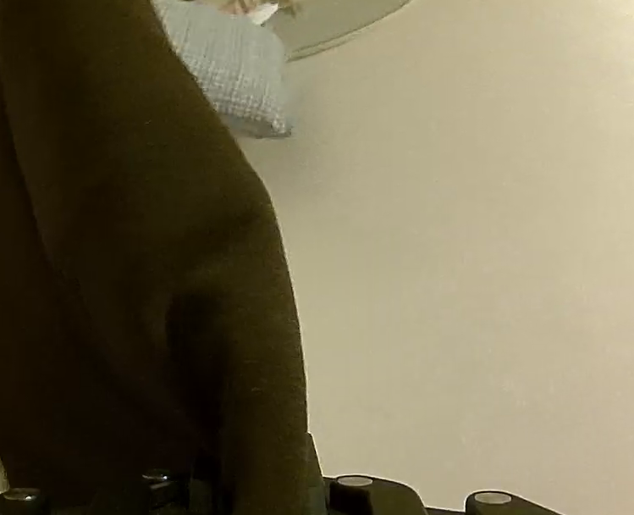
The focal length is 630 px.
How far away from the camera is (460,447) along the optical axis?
591mm

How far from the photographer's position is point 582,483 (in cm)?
51.7

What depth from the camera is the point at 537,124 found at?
0.91 meters

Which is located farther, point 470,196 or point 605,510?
point 470,196

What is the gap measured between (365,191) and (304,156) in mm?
170

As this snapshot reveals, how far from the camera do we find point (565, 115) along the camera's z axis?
90.0 cm

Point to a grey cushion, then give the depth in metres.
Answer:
(229, 75), 0.881 metres

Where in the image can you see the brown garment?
(102,245)

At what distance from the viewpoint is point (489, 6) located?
124.2cm

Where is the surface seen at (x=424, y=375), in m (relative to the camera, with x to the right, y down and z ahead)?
(0.117, 0.126, 0.667)

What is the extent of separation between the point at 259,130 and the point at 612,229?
500 millimetres

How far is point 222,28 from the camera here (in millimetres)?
985

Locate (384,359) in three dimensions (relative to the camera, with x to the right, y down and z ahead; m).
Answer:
(0.077, 0.114, 0.702)

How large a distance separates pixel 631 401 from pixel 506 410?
13.0 centimetres

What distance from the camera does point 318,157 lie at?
3.395ft

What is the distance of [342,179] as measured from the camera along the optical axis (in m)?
0.97

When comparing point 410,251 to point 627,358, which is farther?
point 410,251

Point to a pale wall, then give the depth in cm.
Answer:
(610, 245), 70.1 cm

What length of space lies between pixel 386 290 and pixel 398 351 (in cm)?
9.8

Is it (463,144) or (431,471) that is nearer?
(431,471)
